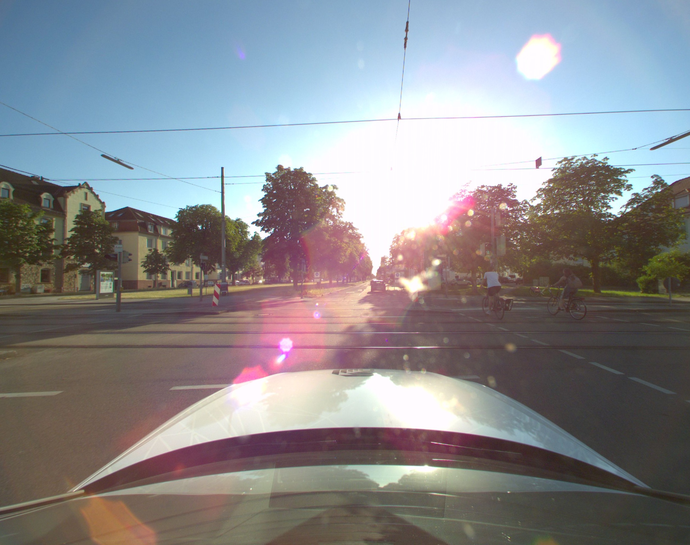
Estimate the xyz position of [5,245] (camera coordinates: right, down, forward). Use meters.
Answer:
(-30.88, -2.24, 23.18)

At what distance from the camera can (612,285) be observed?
98.5 ft

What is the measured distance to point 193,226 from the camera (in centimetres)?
4654

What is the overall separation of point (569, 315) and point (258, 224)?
81.8 feet

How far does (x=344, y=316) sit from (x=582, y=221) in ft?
67.4

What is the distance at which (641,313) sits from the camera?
9861 mm

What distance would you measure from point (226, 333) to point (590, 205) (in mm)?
25840

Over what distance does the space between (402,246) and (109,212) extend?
60995mm

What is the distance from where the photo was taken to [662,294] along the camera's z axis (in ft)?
63.1

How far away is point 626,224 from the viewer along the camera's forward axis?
21832 millimetres

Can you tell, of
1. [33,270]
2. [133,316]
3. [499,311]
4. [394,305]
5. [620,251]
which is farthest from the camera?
[33,270]

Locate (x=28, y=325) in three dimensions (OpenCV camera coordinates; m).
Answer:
(-10.83, 1.83, 8.71)

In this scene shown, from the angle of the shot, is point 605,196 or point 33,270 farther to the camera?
point 33,270

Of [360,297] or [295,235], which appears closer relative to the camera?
[360,297]

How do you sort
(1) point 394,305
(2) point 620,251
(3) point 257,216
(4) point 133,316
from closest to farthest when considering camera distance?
(4) point 133,316 < (1) point 394,305 < (2) point 620,251 < (3) point 257,216

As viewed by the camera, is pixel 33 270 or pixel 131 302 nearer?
pixel 131 302

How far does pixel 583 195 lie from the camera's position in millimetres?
20973

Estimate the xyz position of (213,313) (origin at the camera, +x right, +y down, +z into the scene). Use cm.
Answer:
(-595, 183, 1123)

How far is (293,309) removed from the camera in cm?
1327

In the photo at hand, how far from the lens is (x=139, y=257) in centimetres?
5096

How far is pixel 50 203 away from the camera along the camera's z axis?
37.4 m

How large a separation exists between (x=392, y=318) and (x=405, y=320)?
0.47 meters

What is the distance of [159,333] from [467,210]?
69.8ft
